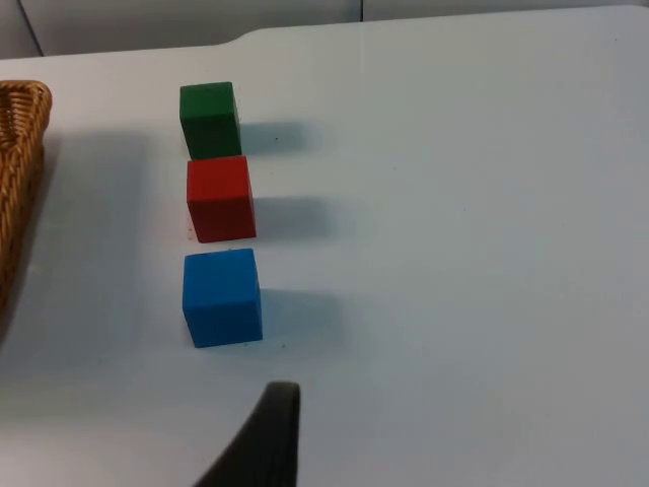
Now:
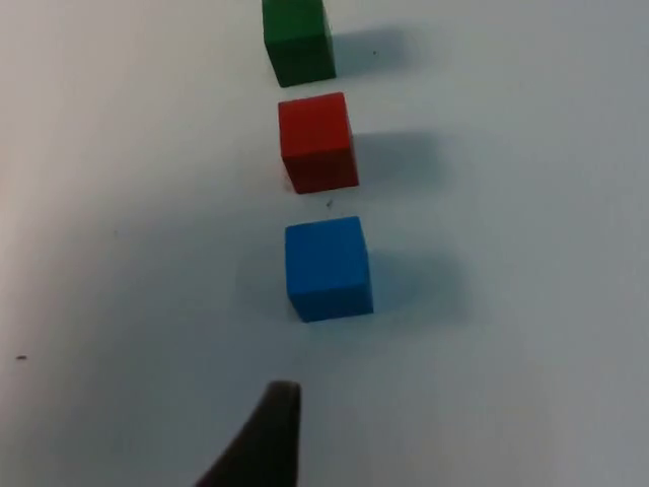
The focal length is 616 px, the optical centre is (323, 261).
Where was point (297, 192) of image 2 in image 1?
[200, 241]
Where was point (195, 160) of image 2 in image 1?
[106, 214]
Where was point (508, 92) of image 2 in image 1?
[386, 172]
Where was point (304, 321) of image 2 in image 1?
[196, 346]
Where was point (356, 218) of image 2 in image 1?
[250, 249]
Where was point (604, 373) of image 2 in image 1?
[463, 387]
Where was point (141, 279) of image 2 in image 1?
[40, 313]
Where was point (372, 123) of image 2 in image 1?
[271, 190]
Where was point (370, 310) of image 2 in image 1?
[260, 337]
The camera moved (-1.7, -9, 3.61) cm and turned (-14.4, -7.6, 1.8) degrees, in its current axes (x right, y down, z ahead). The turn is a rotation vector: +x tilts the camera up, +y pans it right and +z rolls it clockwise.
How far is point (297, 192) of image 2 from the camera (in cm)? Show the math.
Match in image 1: (200, 241)
Lens distortion: small
With the camera's turn undone = (200, 241) rotated by (14.4, 7.6, -1.8) degrees = (277, 86)
Disparity in y = 86 - 192 = -106 px
Pixels from centre = 86 - 261 = -175 px
Depth = (focal length * move down - pixels from centre * move ahead) / disparity = (616 * (-9) - (-175) * 3.61) / (-106) = (-5544 - (-631.75)) / (-106) = -4912.25 / (-106) = 46.3 cm
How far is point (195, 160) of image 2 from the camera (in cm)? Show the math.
Match in image 1: (106, 214)
Lens distortion: small
With the camera's turn undone = (106, 214) rotated by (14.4, 7.6, -1.8) degrees = (182, 62)
Disparity in y = 62 - 160 = -98 px
Pixels from centre = 62 - 261 = -199 px
Depth = (focal length * move down - pixels from centre * move ahead) / disparity = (616 * (-9) - (-199) * 3.61) / (-98) = (-5544 - (-718.39)) / (-98) = -4825.61 / (-98) = 49.2 cm
